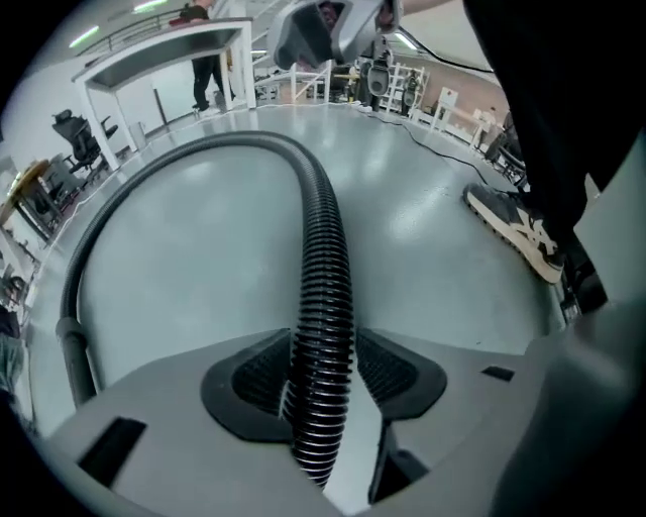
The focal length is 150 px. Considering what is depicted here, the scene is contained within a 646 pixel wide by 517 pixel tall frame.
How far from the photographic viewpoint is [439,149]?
1.592ft
